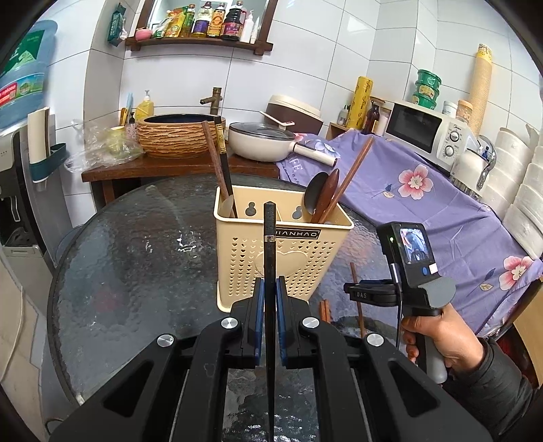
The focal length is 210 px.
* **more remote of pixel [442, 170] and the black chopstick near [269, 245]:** pixel [442, 170]
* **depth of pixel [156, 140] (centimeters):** 61.8
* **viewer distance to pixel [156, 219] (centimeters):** 40.7
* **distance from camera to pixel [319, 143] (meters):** 0.813
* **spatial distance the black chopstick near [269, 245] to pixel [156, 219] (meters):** 0.394
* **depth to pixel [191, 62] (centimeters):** 75.9
